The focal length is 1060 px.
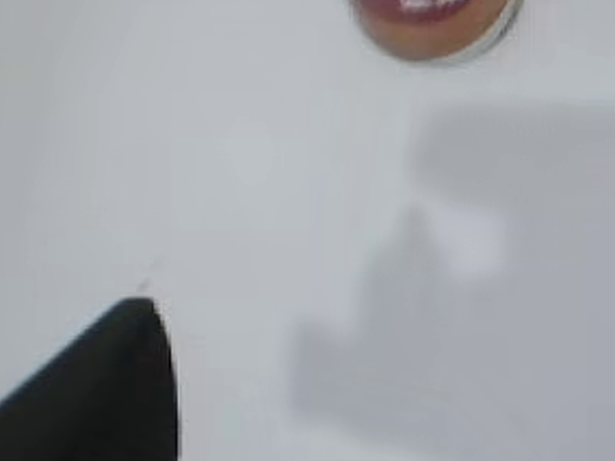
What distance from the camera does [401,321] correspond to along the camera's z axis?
12.38 inches

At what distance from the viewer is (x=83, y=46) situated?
0.372 metres

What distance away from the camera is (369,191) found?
1.083 feet

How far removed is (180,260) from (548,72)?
0.424ft

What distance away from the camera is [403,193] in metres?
0.327

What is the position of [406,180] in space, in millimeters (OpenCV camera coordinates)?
(30, -15, 328)

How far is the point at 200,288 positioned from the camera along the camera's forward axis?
333mm

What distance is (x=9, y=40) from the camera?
38.0cm

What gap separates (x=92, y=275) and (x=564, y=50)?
164 millimetres

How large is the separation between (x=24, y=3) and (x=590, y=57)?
19.7 centimetres

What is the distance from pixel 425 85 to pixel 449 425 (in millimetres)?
107

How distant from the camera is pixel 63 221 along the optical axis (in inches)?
13.87

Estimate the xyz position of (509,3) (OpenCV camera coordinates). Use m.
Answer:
(0.062, -0.070, 0.318)

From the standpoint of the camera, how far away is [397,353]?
1.023 feet

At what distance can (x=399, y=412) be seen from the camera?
30.6cm

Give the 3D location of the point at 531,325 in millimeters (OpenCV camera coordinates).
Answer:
(65, 28, 304)

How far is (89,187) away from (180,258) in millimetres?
41

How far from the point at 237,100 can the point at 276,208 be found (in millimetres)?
41
